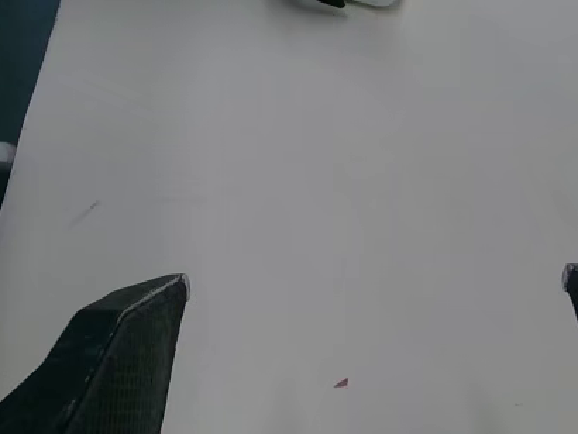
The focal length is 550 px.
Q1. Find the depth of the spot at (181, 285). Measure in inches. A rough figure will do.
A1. 4 inches

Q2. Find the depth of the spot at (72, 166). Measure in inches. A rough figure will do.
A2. 12 inches

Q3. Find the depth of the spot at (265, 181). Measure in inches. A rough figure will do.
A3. 12 inches

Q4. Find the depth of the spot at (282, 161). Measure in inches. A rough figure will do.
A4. 12 inches

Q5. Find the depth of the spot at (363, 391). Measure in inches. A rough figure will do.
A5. 9 inches

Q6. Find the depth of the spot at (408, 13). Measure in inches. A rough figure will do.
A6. 15 inches

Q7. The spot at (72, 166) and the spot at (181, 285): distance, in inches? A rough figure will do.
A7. 9 inches

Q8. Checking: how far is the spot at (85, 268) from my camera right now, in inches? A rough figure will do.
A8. 11 inches

